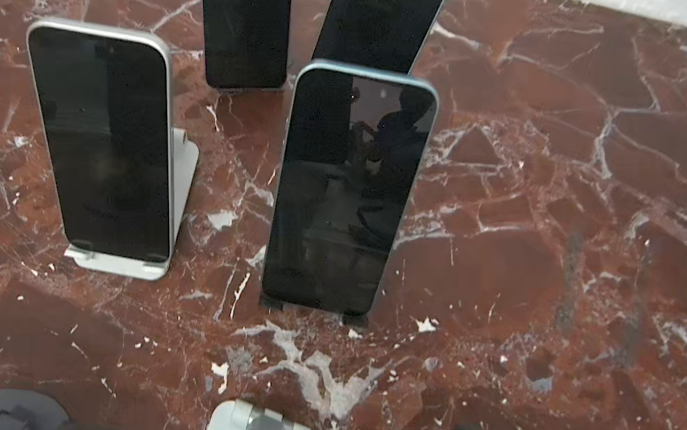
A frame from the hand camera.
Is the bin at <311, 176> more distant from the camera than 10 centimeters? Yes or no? I don't see the bin anywhere in the frame.
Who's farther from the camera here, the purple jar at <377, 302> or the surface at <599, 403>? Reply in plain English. I can't see the purple jar here.
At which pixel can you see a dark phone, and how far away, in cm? <350, 192>, 26.2 centimeters
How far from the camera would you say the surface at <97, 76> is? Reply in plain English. Around 21.4 centimeters.
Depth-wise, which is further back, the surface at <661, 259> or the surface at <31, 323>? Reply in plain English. the surface at <661, 259>
